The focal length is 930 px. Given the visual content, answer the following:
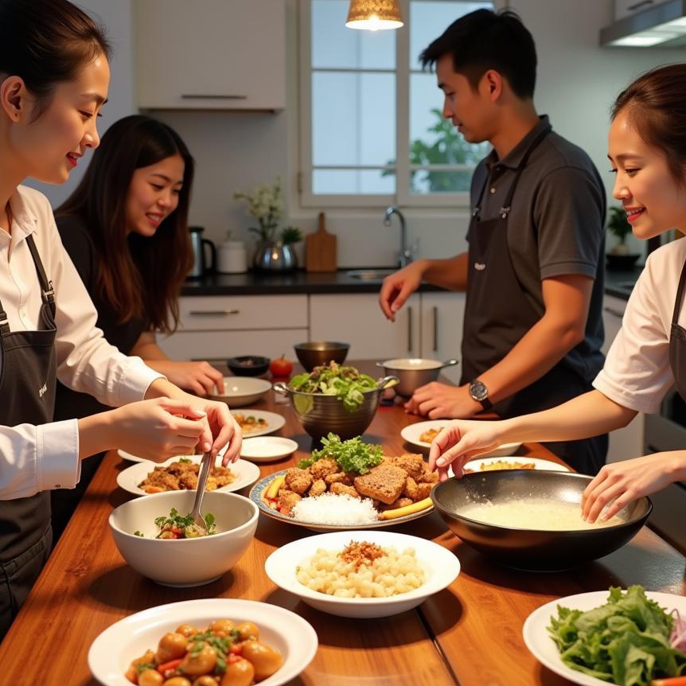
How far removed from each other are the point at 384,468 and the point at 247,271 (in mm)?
3208

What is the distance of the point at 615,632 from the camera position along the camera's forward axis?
1.04 m

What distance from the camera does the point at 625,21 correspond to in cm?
436

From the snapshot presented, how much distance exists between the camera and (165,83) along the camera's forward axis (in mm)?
4296

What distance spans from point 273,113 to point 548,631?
3950 mm

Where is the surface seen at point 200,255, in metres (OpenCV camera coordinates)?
(-0.69, -0.42, 4.53)

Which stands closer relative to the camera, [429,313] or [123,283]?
[123,283]

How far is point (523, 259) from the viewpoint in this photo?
248 centimetres

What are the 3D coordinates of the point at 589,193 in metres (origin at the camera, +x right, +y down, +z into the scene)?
(0.63, -0.38, 2.37)

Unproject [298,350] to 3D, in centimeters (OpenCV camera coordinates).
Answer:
(-13, 2, 264)

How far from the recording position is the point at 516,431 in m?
1.76

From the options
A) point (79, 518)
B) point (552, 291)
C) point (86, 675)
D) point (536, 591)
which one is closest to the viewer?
point (86, 675)

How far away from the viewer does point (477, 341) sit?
2647 mm

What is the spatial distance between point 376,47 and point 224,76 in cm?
94

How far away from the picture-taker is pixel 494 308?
8.44 feet

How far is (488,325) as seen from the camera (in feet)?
8.56

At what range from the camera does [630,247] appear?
4.93 m

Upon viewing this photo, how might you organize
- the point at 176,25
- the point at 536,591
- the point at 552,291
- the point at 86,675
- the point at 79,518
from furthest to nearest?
the point at 176,25 > the point at 552,291 > the point at 79,518 > the point at 536,591 > the point at 86,675

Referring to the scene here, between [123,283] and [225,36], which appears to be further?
[225,36]

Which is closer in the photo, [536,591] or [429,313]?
[536,591]

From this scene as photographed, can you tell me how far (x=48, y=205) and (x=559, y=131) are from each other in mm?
3562

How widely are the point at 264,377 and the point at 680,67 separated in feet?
5.20

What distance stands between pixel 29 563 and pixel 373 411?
799 mm
